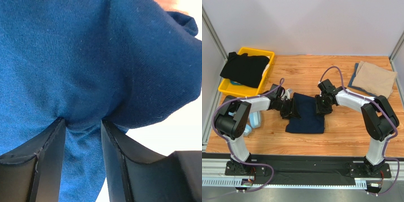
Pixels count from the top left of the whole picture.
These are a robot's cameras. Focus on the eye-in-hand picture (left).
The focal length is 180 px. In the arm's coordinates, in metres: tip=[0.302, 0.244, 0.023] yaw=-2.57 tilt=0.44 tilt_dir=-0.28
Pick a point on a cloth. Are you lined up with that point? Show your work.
Cloth: pixel (54, 63)
Spot straight below the gripper: (83, 121)
Error right in the image ~ -0.015 m
Error up in the image ~ 0.052 m
Image right, in the arm's axes = (cos(yaw), sin(yaw)) = (cos(-2.57), sin(-2.57)) = (-0.841, -0.541)
Image up, in the arm's axes = (-sin(yaw), cos(yaw)) = (0.541, -0.841)
Move = error right * image right + error up * image up = -0.015 * (-0.841, -0.541) + 0.052 * (0.541, -0.841) = (0.041, -0.036) m
Target = tip + move = (0.302, 0.244) + (0.041, -0.036) = (0.343, 0.208) m
Distance to move = sqrt(0.041**2 + (-0.036)**2) = 0.055 m
Lined up (within 0.02 m)? 0.055 >= 0.02, so no
